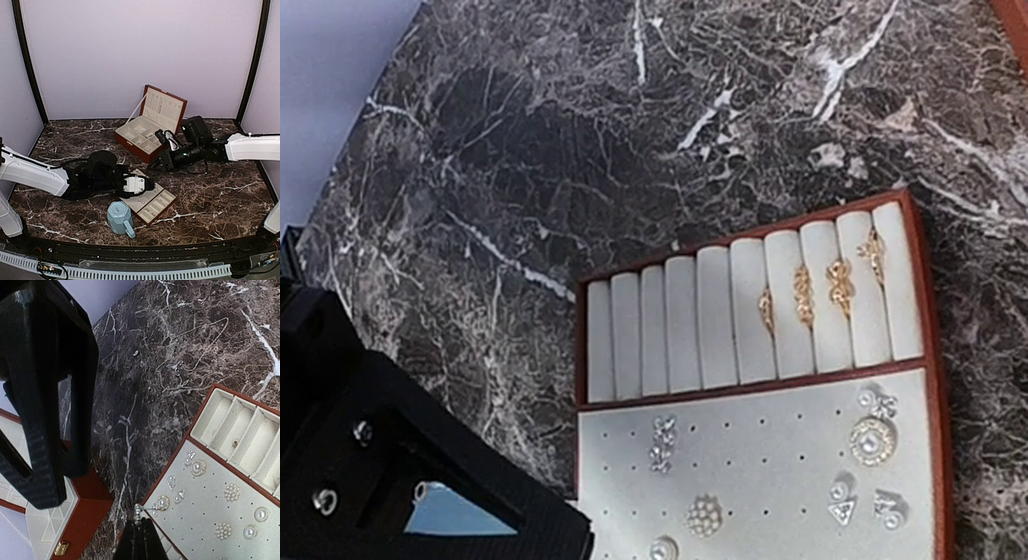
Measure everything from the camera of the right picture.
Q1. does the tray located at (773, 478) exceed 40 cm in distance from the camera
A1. No

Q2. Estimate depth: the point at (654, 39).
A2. 32 cm

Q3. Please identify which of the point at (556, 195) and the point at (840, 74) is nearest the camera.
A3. The point at (840, 74)

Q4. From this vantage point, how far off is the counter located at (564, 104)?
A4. 36 cm

